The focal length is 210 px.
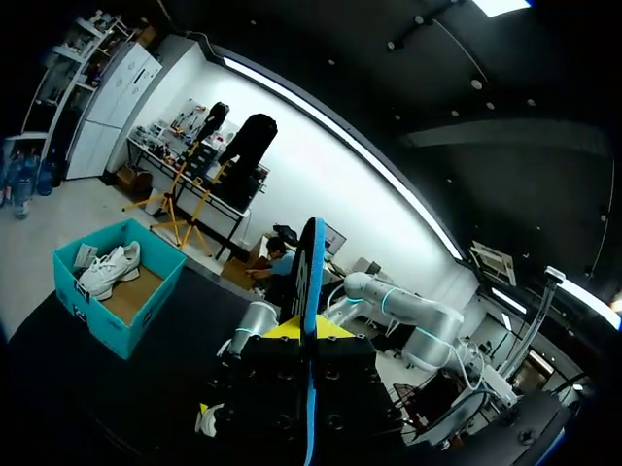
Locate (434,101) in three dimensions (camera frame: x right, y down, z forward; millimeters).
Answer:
(1523, -1657, 1721)

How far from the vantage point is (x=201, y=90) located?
240.6 cm

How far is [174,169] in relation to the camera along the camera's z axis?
7.292 ft

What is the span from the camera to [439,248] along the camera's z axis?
402.7cm

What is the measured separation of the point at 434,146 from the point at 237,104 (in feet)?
10.526

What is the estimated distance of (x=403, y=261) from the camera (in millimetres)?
3881

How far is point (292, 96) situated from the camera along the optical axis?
7.941 feet

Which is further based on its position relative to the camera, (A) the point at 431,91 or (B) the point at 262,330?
(A) the point at 431,91

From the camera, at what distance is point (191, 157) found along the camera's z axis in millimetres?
2279

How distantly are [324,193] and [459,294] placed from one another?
4630mm

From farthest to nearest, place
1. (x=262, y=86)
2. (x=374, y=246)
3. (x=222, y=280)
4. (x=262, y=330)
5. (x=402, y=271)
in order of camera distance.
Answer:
(x=402, y=271) > (x=374, y=246) > (x=262, y=86) > (x=222, y=280) > (x=262, y=330)

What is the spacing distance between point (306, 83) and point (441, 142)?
6.714 ft

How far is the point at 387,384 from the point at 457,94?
379.7 cm

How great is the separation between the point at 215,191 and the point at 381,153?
2473mm

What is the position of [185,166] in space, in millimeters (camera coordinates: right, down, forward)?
(-1674, -968, 2287)

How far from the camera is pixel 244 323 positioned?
52.3 cm

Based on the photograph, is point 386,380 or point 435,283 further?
point 435,283

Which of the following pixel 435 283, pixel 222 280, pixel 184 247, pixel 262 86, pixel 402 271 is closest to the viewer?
pixel 222 280

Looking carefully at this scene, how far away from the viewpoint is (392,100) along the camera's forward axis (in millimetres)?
2296

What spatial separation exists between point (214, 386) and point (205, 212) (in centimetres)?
307.6

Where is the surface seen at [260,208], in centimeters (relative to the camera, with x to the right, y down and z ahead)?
(-74.4, -46.2, 309.2)

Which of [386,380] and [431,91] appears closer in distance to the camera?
[431,91]

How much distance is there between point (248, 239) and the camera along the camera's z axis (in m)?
3.198
